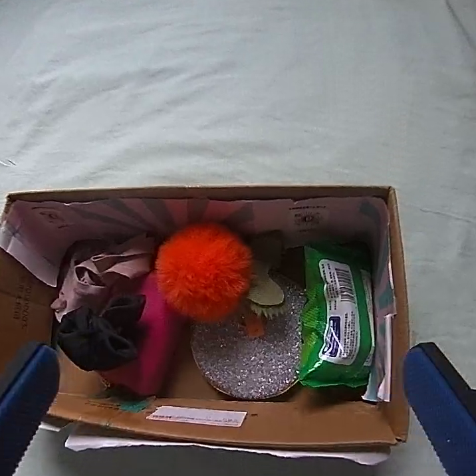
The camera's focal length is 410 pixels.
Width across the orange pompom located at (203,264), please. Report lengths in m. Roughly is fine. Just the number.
0.07
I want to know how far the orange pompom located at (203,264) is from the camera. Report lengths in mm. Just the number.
271
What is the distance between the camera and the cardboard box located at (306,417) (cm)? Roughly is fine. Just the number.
25
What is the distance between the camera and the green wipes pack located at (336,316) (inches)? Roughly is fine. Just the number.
10
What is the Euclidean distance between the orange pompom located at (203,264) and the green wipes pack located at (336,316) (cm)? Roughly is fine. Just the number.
10
